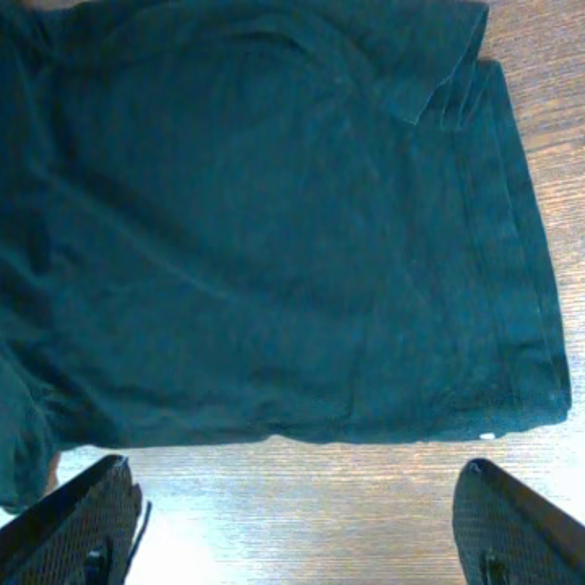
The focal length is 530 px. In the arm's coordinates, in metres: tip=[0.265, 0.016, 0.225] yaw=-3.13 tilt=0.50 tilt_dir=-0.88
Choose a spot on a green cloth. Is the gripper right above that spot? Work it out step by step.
Green cloth: pixel (228, 177)
Where the gripper would land: (423, 334)
Error right in the picture ≈ -0.128 m
Error up in the picture ≈ 0.098 m
Picture right, in the arm's axes = (cos(yaw), sin(yaw)) = (cos(-3.13), sin(-3.13)) = (-1.000, -0.012)
Picture up, in the arm's axes = (-sin(yaw), cos(yaw)) = (0.012, -1.000)
Move = error right × picture right + error up × picture up = -0.128 × (-1.000, -0.012) + 0.098 × (0.012, -1.000) = (0.129, -0.096) m
Goal = tip + move = (0.265, 0.016) + (0.129, -0.096) = (0.394, -0.080) m
Distance to move = √(0.129² + (-0.096)²) = 0.161 m
Lined up (within 0.02 m)? 0.161 ≥ 0.02, so no
